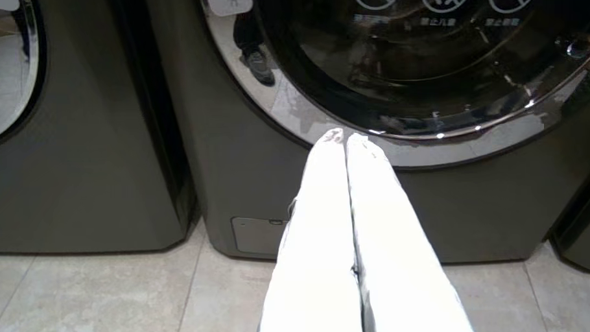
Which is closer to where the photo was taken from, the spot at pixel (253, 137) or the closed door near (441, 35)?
The closed door near (441, 35), I think.
